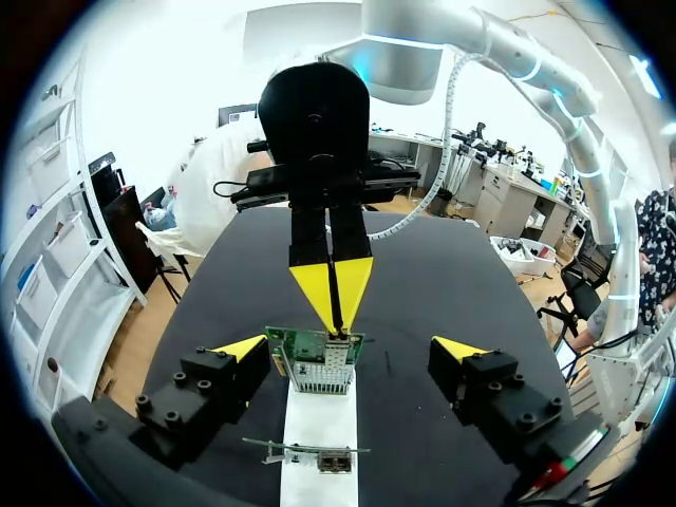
Between pixel x=238, y=362 and pixel x=421, y=395, the nearer to the camera turns out to be pixel x=238, y=362.
Between the upright network card at pixel x=315, y=346 and pixel x=459, y=301, the nearer to the camera turns out to be the upright network card at pixel x=315, y=346.
Between the white stand at pixel x=320, y=427 and pixel x=520, y=174, the nearer to the camera turns out to be the white stand at pixel x=320, y=427.
Between pixel x=391, y=446 and pixel x=469, y=207, the nearer to the camera turns out to be pixel x=391, y=446.
The straight-line distance between pixel x=238, y=362 and pixel x=520, y=174 is 2630 millimetres.
